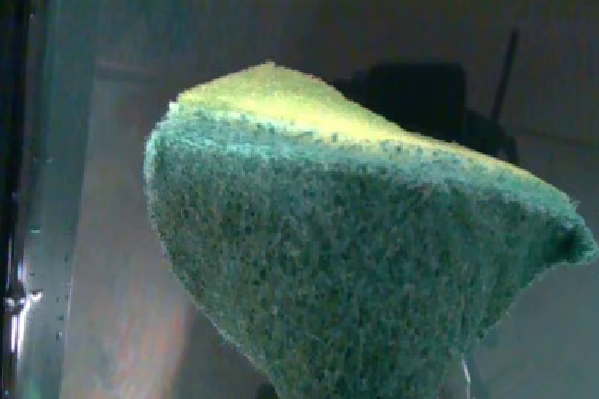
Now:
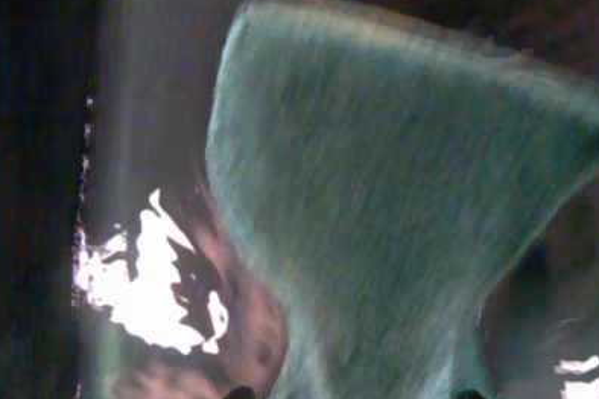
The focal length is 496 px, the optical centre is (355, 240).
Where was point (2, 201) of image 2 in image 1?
out of view
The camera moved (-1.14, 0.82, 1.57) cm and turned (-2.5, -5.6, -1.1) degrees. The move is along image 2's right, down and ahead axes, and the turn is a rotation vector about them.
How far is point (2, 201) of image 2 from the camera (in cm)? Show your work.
Match in image 1: out of view, so can't triangulate
Depth by eye ≈ 9.5 cm
